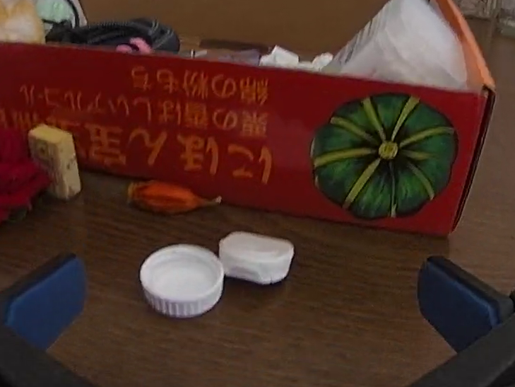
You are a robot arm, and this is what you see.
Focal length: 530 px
Viewed in portrait after a clockwise quarter-turn, does the yellow eraser block at (54, 146) lie toward the top or bottom?
Options: bottom | top

top

Which has fewer pixel columns between it and the image's left edge: the dried orange bud or the yellow eraser block at (54, 146)?
Options: the yellow eraser block | the dried orange bud

the yellow eraser block

Would the test x > width / 2 evaluate to true for the dried orange bud?
Options: no | yes

no

